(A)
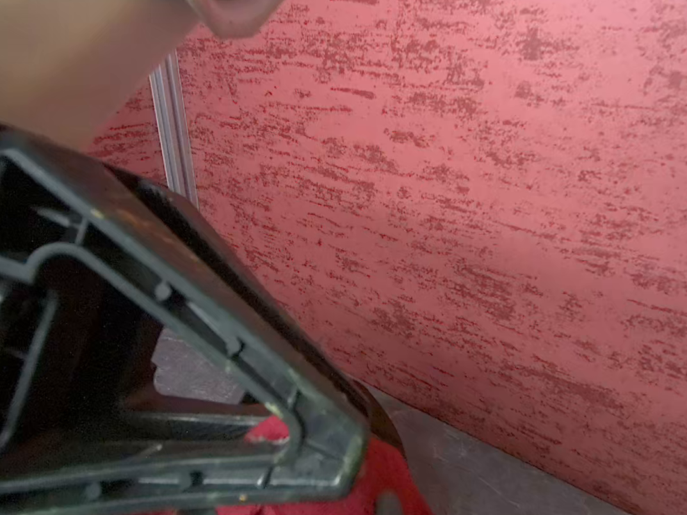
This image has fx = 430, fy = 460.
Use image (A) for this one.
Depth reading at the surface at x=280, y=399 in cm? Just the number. 8.4
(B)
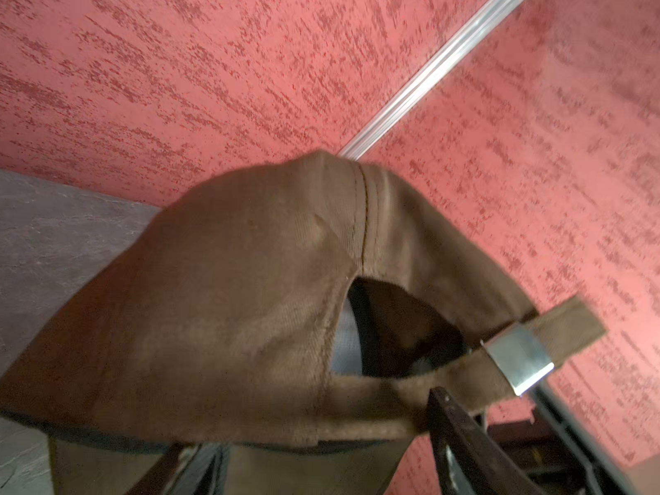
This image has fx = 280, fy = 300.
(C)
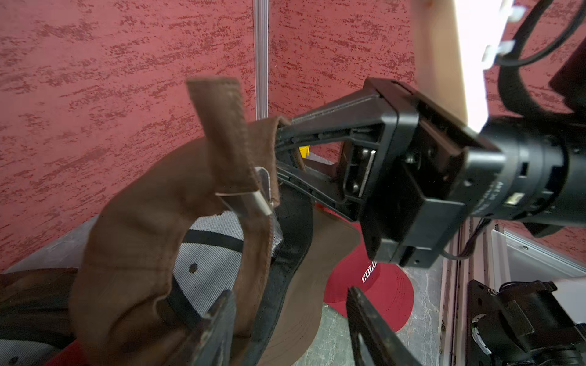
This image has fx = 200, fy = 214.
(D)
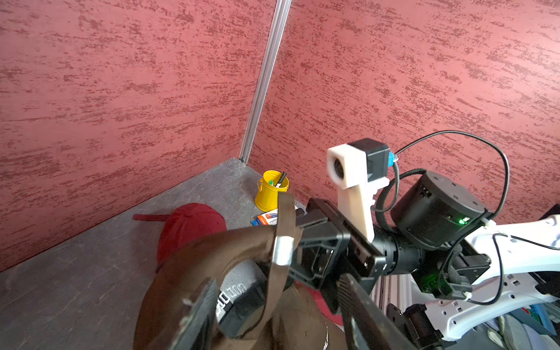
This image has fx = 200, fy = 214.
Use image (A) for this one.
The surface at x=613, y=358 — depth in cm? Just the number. 41.6
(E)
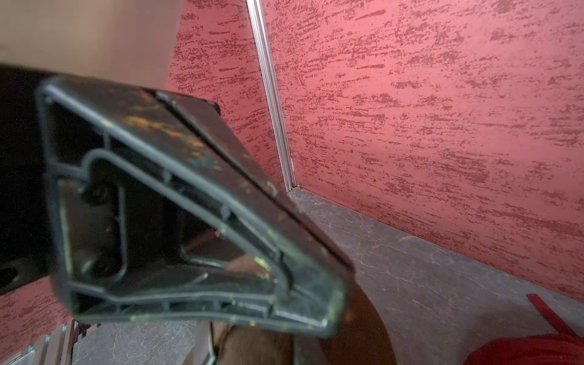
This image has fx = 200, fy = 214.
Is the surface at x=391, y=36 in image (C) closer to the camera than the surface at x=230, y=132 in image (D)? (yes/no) Yes
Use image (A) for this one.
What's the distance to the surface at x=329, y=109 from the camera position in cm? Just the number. 54.3
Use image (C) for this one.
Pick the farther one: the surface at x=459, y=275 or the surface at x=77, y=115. surface at x=459, y=275
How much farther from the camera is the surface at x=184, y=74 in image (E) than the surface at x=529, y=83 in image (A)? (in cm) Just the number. 15.9
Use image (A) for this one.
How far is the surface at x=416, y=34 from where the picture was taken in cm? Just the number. 44.1
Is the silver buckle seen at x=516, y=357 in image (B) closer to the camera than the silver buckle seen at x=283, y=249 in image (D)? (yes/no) Yes
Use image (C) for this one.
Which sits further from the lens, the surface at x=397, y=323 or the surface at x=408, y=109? surface at x=397, y=323
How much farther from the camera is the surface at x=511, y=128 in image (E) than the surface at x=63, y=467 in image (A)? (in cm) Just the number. 24.4
